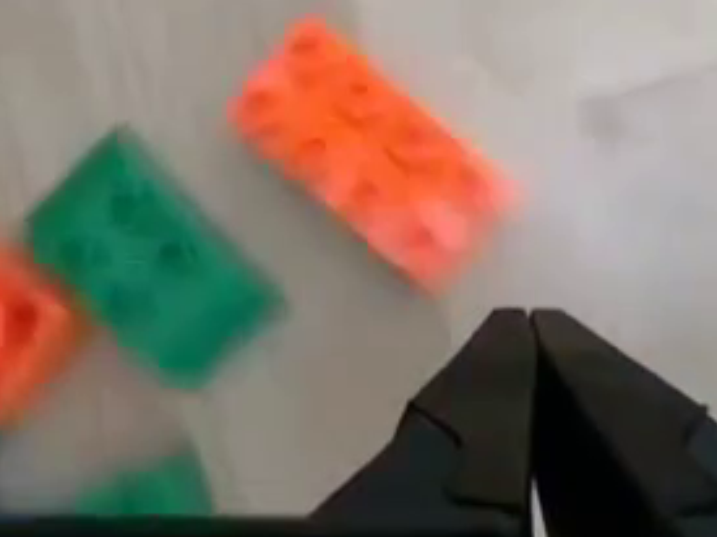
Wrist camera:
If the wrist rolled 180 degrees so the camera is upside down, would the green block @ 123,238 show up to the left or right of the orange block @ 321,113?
right

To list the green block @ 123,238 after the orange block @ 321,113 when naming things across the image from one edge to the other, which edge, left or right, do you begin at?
right

